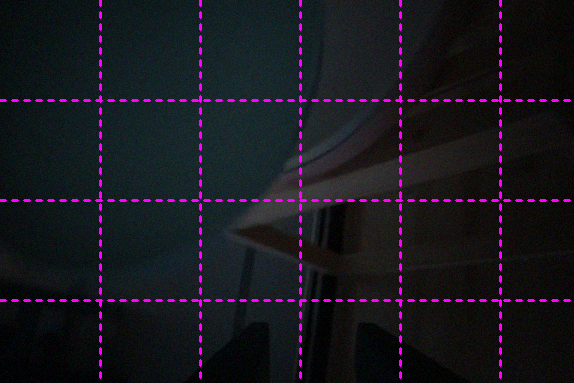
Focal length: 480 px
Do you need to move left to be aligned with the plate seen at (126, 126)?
yes
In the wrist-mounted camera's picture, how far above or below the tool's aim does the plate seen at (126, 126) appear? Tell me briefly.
Shift 3.9 cm up to line up.
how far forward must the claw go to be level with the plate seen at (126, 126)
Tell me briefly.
About 13.2 cm along the axis.
